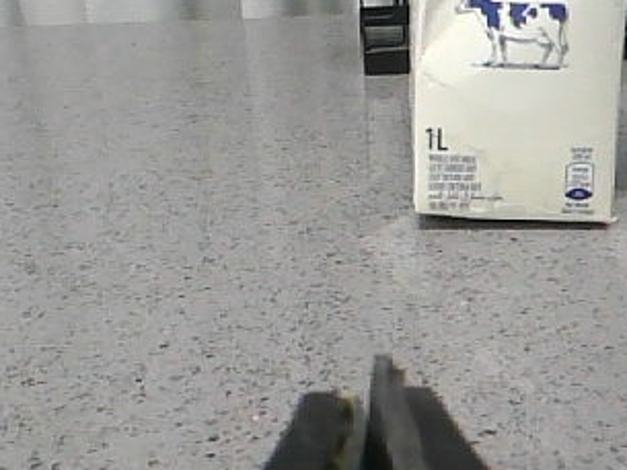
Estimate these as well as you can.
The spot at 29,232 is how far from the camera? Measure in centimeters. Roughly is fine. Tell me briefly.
The camera is 41 centimeters from the spot at 29,232.
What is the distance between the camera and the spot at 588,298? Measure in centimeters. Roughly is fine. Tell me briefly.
Estimated at 32 centimeters.
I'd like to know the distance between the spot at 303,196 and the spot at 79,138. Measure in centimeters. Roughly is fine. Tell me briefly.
Somewhere around 16 centimeters.
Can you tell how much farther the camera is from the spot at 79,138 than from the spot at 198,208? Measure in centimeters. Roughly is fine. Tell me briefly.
10 centimeters behind.
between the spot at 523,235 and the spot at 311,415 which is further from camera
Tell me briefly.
It would be the spot at 523,235.
